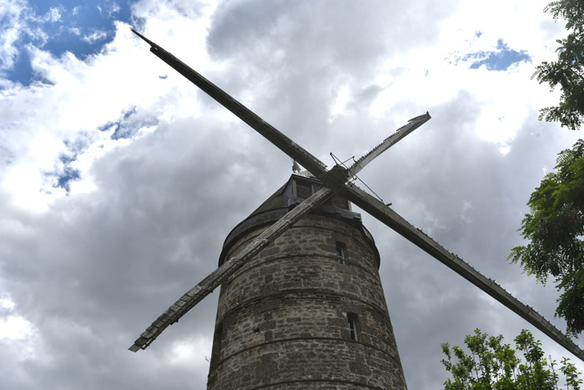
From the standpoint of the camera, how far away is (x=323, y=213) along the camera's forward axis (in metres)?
13.3

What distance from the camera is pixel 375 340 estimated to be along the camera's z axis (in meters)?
11.4

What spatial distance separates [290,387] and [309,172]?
738cm

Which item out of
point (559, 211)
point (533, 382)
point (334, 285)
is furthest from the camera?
point (334, 285)

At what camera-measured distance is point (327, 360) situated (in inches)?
407

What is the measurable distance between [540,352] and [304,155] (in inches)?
323

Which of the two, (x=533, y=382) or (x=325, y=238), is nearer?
(x=533, y=382)

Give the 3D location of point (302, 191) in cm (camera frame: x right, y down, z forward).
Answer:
(34, -11, 1413)

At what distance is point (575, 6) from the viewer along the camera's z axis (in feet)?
26.2

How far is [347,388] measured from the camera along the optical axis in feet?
32.9

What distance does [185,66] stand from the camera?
13508 millimetres

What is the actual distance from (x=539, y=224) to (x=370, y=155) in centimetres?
797

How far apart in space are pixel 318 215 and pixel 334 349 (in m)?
4.18

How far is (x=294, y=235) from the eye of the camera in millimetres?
12734

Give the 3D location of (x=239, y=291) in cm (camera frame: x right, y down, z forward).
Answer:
(-150, 279, 1234)

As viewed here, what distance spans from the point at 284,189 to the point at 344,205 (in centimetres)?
217

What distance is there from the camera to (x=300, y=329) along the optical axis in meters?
10.8

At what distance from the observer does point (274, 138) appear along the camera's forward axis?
1370 centimetres

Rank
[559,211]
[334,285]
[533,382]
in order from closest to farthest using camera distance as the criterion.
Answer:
1. [559,211]
2. [533,382]
3. [334,285]

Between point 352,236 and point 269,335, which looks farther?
point 352,236

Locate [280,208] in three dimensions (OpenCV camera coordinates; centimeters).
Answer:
(-36, 43, 1362)

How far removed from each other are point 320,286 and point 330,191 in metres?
3.24

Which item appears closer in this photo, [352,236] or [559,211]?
[559,211]
